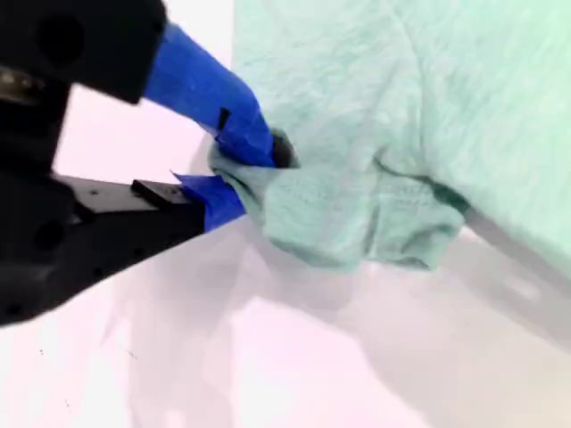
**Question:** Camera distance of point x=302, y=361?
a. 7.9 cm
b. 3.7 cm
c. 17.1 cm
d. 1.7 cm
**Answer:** a

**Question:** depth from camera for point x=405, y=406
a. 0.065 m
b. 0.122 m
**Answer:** a

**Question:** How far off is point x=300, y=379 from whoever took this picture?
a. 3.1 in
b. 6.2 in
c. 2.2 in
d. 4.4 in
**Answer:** a

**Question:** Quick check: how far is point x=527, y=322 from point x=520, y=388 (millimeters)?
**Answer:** 10 mm

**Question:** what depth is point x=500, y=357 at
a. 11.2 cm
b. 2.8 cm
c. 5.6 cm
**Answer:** c

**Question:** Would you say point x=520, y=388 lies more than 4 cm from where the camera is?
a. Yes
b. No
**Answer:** a

